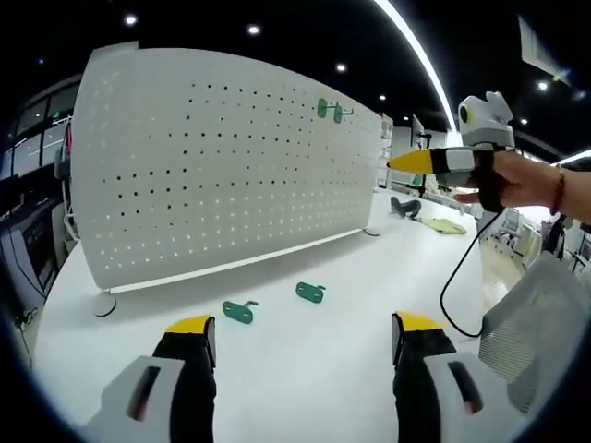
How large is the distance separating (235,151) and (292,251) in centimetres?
24.4

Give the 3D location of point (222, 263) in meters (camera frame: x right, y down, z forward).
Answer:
(-0.140, 0.067, 0.327)

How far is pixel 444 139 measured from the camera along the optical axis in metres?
4.029

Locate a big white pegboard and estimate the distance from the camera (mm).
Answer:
(222, 166), 273 mm

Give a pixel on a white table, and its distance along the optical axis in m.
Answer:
(305, 370), 0.166 m

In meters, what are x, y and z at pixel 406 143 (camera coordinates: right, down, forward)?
(2.973, -2.301, 4.524)

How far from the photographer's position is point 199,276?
0.298 metres

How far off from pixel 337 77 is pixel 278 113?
4054 millimetres

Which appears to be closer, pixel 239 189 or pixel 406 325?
pixel 406 325

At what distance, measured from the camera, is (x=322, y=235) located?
19.17 inches

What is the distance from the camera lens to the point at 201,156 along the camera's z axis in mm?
247

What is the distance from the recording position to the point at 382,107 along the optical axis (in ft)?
13.574

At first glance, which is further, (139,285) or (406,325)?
(139,285)

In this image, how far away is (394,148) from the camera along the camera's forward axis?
15.497 feet

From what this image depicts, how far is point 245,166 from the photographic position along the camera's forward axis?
0.979 ft

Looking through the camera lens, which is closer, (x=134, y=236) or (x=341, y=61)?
(x=134, y=236)

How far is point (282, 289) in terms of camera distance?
0.990ft

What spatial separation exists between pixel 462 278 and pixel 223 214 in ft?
1.805

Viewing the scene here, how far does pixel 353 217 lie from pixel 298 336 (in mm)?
407
